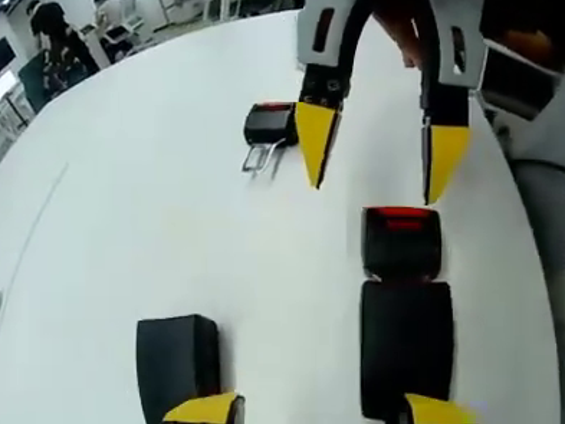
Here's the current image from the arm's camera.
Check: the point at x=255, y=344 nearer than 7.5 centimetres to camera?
no
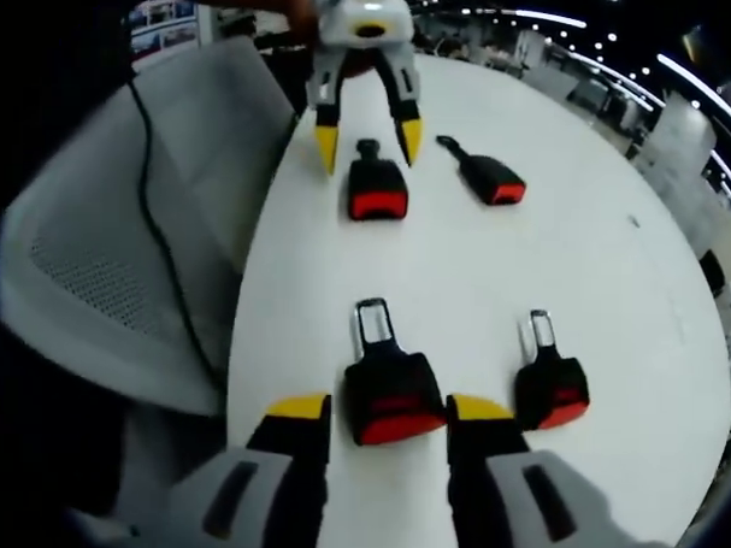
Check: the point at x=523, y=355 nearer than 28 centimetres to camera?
yes
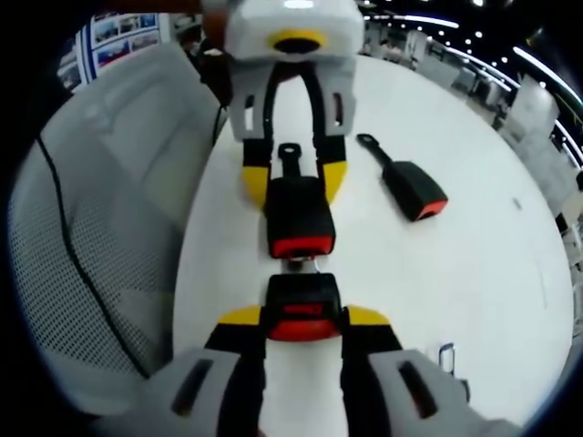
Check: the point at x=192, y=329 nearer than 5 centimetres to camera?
no
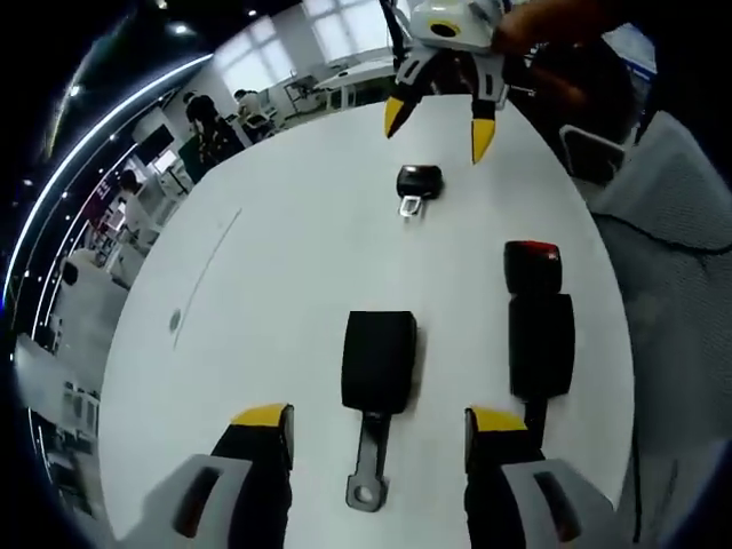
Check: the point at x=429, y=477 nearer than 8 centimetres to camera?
no
